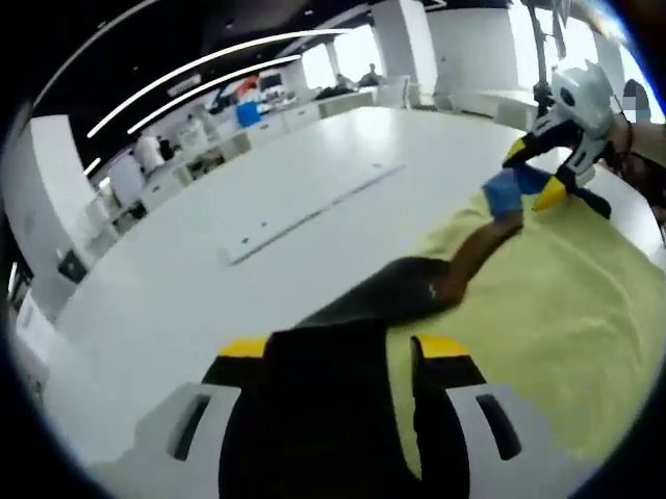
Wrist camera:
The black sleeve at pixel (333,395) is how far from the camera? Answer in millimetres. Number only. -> 104
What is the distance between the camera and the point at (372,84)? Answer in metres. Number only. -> 3.093
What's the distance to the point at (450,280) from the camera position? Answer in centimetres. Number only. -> 14.0
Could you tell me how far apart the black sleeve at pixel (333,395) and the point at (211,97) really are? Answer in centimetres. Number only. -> 701.3
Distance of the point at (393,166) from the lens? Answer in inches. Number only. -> 12.8
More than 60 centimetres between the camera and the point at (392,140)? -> No.
